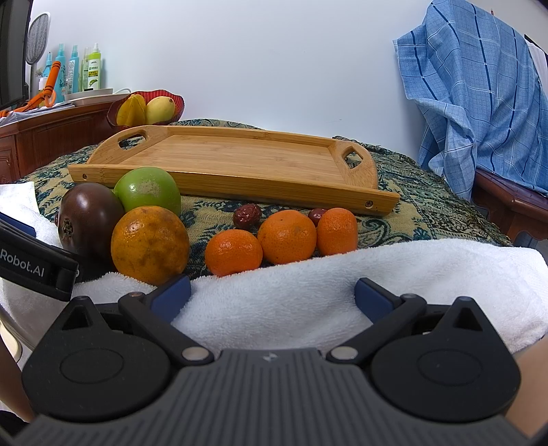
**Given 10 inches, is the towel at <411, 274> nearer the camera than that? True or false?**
true

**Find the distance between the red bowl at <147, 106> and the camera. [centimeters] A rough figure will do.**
54 centimeters

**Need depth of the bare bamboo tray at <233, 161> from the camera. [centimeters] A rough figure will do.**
33 centimeters

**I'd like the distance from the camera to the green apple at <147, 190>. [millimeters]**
176 millimeters

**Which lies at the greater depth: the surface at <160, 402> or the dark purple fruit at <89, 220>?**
the dark purple fruit at <89, 220>

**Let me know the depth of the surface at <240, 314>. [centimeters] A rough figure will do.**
12 centimeters

